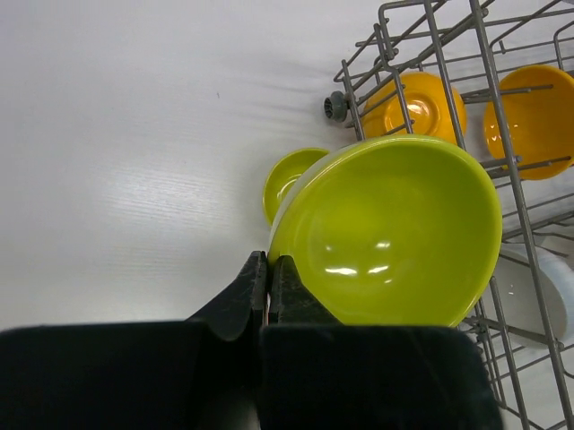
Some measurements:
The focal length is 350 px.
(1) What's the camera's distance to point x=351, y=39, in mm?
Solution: 446 millimeters
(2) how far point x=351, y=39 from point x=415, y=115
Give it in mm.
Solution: 179 millimeters
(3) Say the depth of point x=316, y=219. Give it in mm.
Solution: 182 millimeters
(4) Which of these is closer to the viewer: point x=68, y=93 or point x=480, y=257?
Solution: point x=480, y=257
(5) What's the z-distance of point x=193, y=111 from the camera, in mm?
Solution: 401 millimeters
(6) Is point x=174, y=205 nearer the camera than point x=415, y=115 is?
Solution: nope
